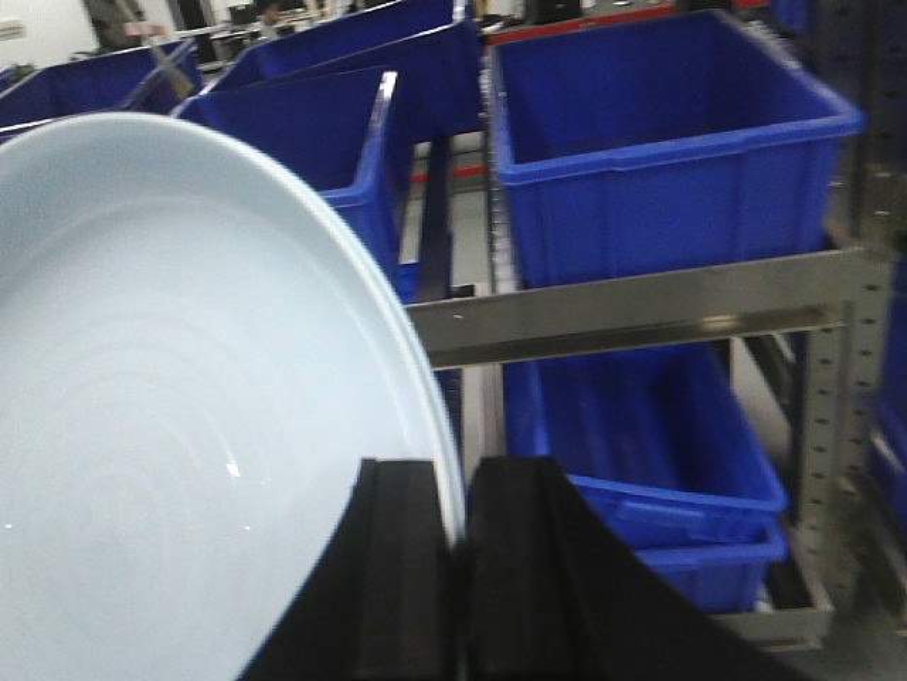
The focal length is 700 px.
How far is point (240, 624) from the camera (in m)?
0.153
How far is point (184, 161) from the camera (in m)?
0.151
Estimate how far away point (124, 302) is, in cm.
16.7
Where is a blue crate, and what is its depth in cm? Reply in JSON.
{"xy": [666, 112], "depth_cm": 119.9}
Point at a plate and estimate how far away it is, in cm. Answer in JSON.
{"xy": [209, 351], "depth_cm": 16.0}
